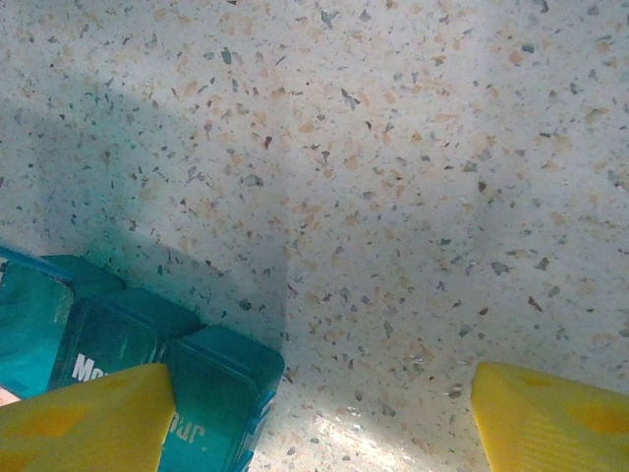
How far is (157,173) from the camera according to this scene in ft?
0.399

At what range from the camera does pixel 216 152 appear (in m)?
0.116

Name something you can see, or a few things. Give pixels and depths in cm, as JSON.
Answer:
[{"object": "containers", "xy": [210, 380], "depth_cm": 9.6}]

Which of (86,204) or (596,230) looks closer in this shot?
(596,230)

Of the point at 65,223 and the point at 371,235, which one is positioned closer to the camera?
the point at 371,235

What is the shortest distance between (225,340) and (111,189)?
2.54 inches

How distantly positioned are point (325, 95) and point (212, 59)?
38 millimetres

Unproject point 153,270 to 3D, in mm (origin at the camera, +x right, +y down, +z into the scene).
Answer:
(-52, 10, 123)

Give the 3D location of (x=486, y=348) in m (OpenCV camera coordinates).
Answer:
(0.044, 0.028, 0.098)

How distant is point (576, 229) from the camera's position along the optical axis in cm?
9.2

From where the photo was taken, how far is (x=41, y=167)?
0.134m

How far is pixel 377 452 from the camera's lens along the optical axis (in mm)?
106

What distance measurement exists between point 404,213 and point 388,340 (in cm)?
3.4

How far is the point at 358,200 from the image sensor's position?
10.6cm

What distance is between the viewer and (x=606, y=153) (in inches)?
3.55

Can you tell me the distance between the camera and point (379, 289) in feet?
0.343

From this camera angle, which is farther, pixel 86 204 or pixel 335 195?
pixel 86 204
